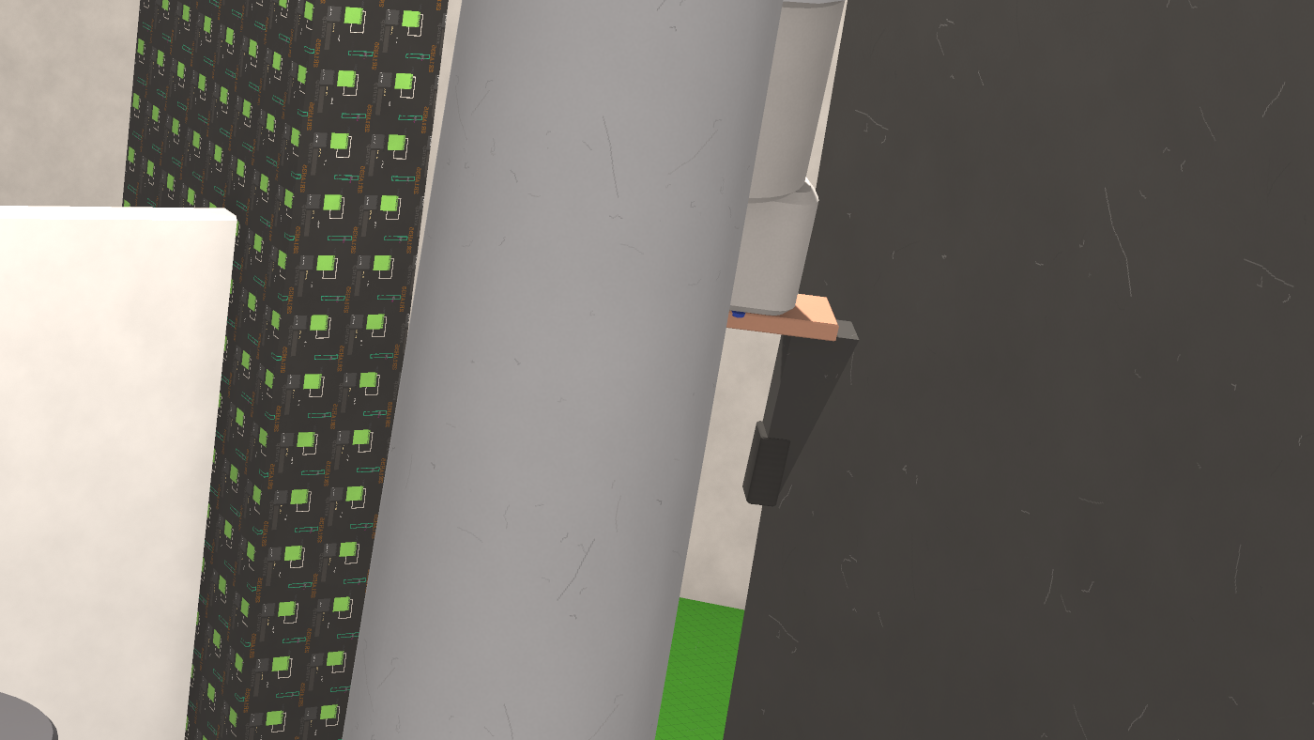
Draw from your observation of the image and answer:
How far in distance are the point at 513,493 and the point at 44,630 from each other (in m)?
2.068

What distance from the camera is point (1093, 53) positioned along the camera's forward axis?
3.267 ft

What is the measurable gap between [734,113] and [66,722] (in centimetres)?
214.5

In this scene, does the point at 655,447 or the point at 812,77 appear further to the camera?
the point at 812,77

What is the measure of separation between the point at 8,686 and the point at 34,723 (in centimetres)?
164.0

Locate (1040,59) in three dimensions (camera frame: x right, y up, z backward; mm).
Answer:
(163, 132, -1024)

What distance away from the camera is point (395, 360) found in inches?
96.05

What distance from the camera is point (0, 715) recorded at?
90.5cm

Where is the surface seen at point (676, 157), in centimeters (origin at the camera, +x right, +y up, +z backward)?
(0.4, 4.5, -50.7)

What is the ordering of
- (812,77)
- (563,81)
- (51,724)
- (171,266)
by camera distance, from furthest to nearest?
(171,266), (51,724), (812,77), (563,81)

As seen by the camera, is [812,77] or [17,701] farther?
[17,701]

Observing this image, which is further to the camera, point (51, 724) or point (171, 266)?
point (171, 266)

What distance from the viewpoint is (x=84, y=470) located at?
8.010ft

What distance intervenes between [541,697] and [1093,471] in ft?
1.741

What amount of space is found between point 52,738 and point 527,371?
1.488 feet

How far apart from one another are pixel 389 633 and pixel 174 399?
6.543 ft

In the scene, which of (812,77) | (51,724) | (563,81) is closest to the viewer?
(563,81)

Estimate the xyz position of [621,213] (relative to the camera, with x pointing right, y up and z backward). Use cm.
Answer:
(-0.7, 3.3, -50.5)

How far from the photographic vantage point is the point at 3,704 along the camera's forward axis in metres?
0.914

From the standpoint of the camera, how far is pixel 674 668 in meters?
3.588

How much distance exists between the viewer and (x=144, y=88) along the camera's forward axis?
2.654m

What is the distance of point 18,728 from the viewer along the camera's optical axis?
897mm

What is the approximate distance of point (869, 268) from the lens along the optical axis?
1.127 m
